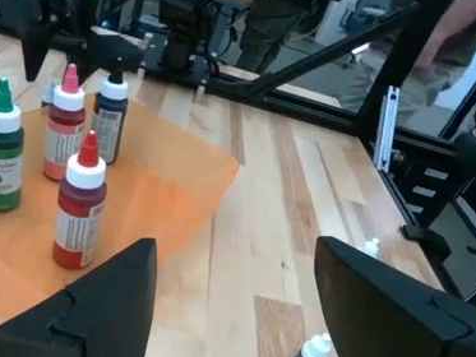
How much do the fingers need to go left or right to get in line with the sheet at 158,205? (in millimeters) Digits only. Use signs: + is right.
-58

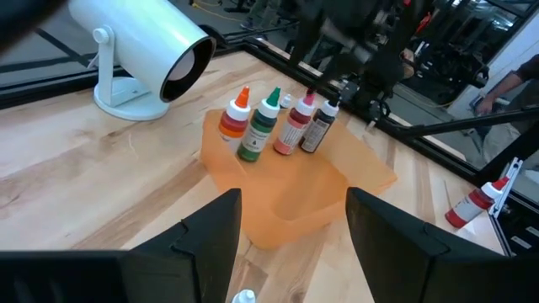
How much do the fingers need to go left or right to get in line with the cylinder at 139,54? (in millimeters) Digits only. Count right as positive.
-167

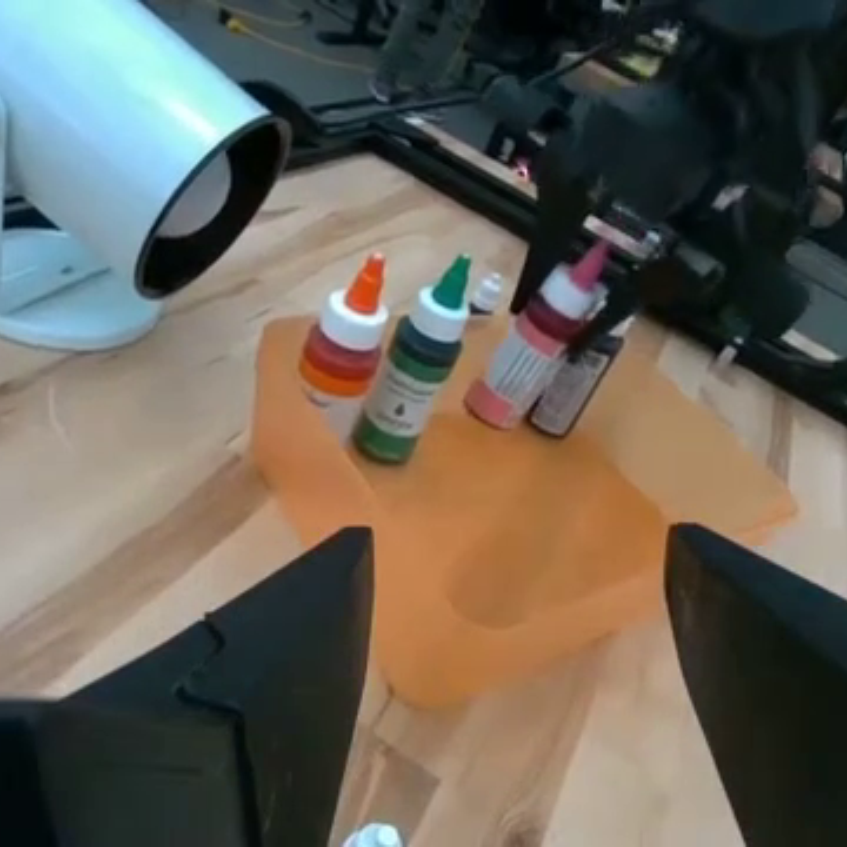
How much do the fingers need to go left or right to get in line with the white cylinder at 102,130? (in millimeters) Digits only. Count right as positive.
-159

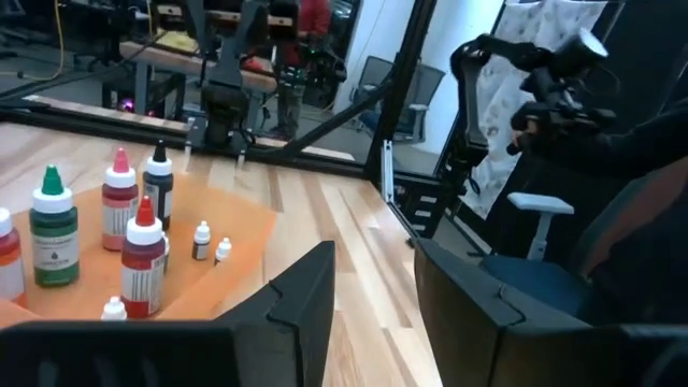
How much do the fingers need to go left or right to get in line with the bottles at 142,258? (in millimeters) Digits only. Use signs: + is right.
-190

